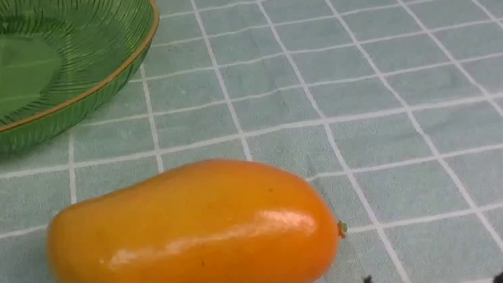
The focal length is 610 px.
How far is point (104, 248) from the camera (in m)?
0.23
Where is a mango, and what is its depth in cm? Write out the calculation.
Position in the image: (207, 240)
Edges: (56, 282), (326, 205)
Apparent size = sqrt((326 - 56)^2 + (282 - 205)^2) = 281 px
Real size: about 11.1 cm
Distance from the camera = focal length * real size / apparent size = 610 * 11.1 / 281 = 24.1 cm
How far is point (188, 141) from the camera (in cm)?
34.5
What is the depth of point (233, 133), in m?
0.35
